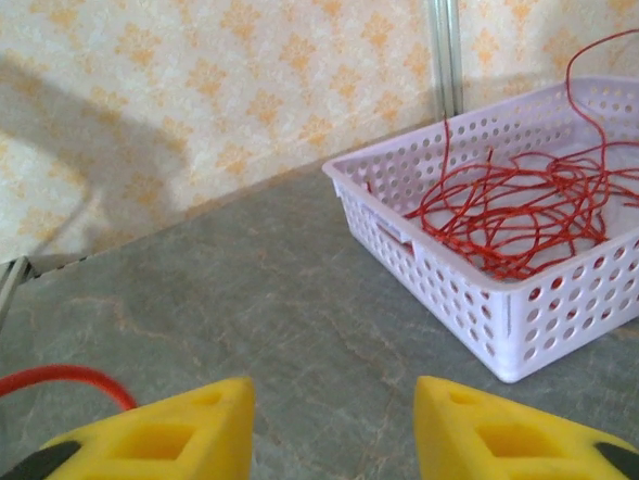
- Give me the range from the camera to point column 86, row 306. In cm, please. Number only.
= 44.8
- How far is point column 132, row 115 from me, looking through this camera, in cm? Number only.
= 59.3
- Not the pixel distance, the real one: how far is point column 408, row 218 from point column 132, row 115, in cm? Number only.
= 41.1
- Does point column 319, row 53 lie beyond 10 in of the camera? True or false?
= true
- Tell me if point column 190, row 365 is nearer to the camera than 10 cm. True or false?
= false
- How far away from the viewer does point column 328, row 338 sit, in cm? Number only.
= 32.3
